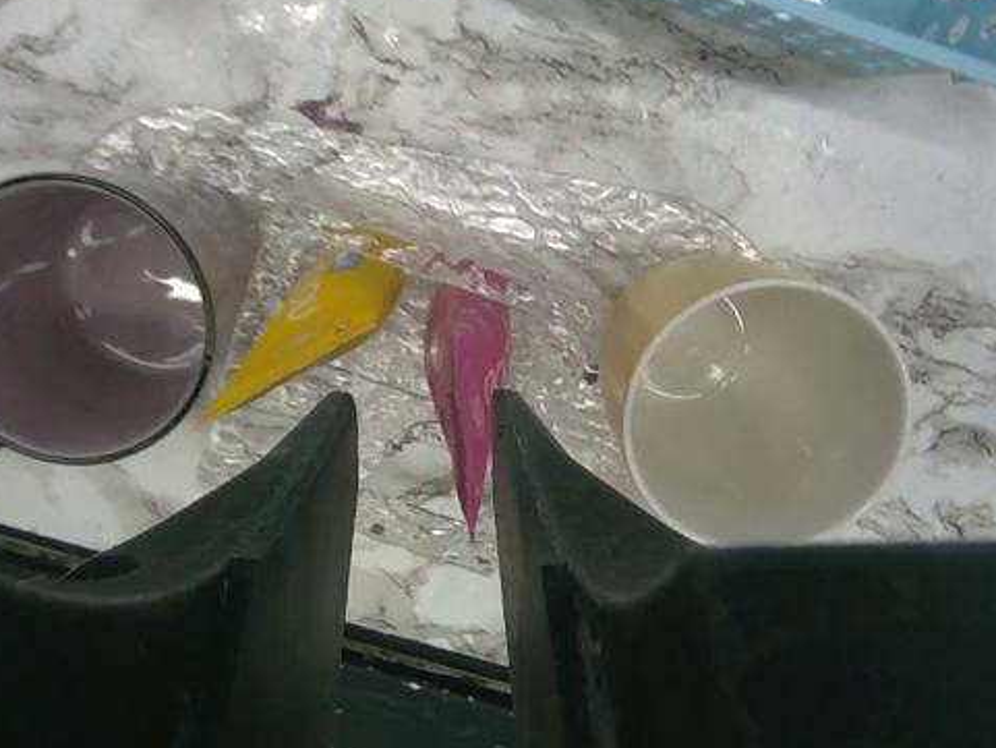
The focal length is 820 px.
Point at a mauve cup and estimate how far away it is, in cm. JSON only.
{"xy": [79, 295], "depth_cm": 31.6}
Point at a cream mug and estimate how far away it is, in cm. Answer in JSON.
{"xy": [754, 388], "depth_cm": 30.7}
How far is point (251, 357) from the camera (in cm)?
19.8
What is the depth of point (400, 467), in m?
0.34
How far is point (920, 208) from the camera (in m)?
0.32
